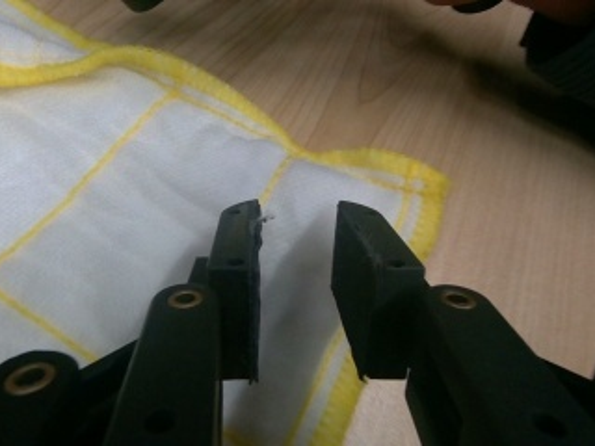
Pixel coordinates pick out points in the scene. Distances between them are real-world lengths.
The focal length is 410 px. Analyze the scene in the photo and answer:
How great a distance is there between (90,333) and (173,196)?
45 millimetres

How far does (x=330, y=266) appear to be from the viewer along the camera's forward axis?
0.334ft

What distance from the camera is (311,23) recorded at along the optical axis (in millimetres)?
186

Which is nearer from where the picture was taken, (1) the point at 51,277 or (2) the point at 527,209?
(1) the point at 51,277

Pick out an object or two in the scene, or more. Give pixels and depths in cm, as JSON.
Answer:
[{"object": "cloth", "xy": [97, 177], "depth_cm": 11.7}]

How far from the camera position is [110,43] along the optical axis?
147 mm

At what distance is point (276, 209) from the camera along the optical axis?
10.8 centimetres

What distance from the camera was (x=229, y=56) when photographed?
6.38 inches

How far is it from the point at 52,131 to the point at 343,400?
0.383 feet

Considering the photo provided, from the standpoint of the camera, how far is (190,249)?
0.104 m

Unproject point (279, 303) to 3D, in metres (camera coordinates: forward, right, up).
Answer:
(0.102, -0.005, -0.020)

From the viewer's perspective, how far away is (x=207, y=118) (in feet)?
0.443

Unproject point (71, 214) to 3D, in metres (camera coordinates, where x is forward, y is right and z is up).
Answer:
(0.111, -0.066, 0.002)

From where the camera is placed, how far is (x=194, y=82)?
138 mm

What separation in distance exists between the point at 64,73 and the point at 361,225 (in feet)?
0.375

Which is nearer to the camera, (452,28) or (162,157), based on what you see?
(162,157)

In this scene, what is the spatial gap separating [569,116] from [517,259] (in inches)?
3.71
